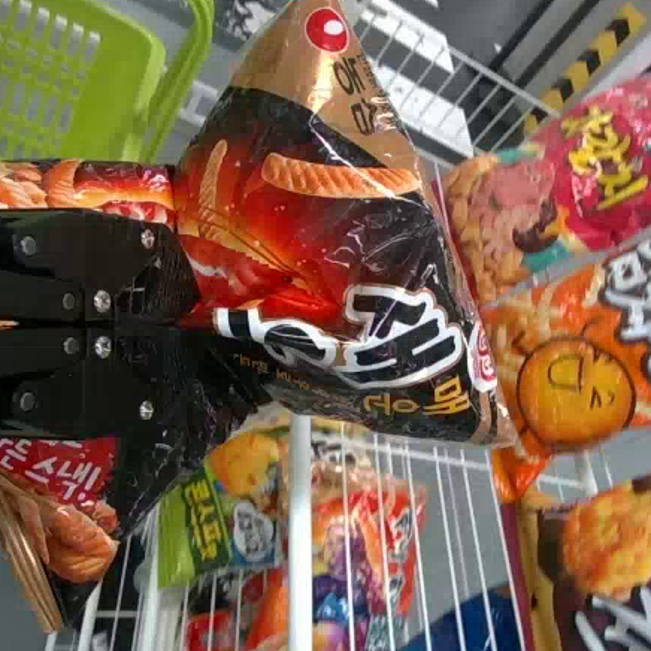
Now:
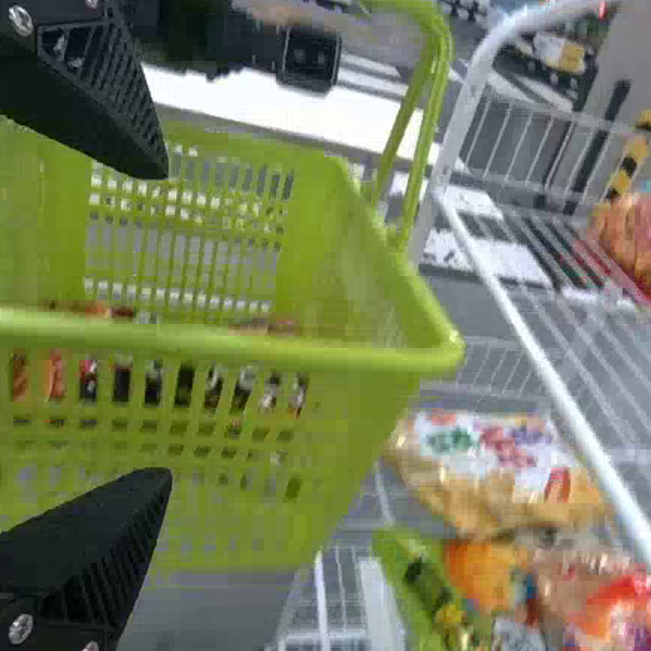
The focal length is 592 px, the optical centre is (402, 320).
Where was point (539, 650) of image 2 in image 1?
[268, 532]
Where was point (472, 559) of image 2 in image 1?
[235, 447]
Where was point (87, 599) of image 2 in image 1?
on the gripper
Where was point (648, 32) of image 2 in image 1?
out of view
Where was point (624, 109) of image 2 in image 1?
out of view
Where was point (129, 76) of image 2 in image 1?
moved
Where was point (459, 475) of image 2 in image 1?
hidden
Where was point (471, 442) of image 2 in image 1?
hidden
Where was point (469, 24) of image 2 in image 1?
out of view
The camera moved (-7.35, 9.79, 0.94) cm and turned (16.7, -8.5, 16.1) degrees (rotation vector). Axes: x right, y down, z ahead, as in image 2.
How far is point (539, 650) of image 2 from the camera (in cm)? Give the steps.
Match in image 1: (268, 532)
Lens distortion: small
With the camera's turn undone = (268, 532) rotated by (-16.7, 8.5, -16.1) degrees = (442, 772)
Disparity in y = 772 − 650 = 122 px
Pixels from centre = 772 − 320 = 452 px
Depth = (focal length × move down − pixels from centre × move ahead) ÷ disparity = (592 × 9.79 − 452 × 0.94) ÷ 122 = (5795.68 − 424.88) ÷ 122 = 5370.8 ÷ 122 = 44.0 cm
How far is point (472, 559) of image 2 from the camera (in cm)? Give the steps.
Match in image 1: (235, 447)
Lens distortion: small
With the camera's turn undone = (235, 447) rotated by (-16.7, 8.5, -16.1) degrees = (382, 672)
Disparity in y = 672 − 559 = 113 px
Pixels from centre = 672 − 320 = 352 px
Depth = (focal length × move down − pixels from centre × move ahead) ÷ disparity = (592 × 9.79 − 352 × 0.94) ÷ 113 = (5795.68 − 330.88) ÷ 113 = 5464.8 ÷ 113 = 48.4 cm
